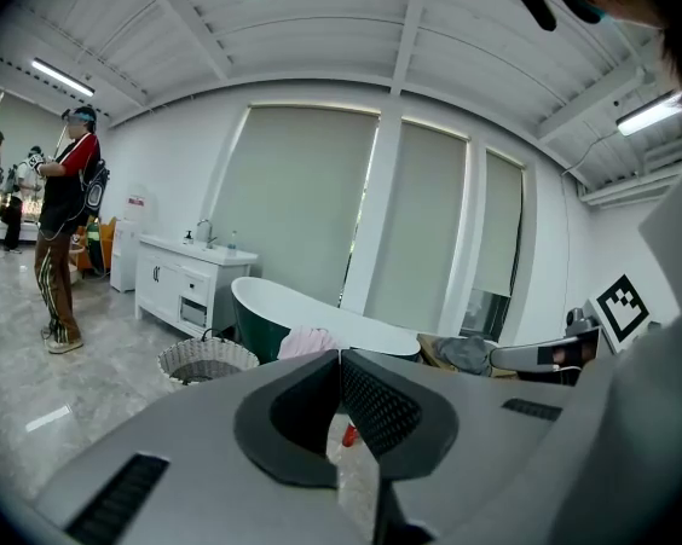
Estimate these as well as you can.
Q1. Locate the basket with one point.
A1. (x=204, y=363)

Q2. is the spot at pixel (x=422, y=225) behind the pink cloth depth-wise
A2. Yes.

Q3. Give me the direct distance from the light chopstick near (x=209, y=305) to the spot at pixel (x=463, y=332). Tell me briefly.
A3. I don't see the light chopstick anywhere in the frame.

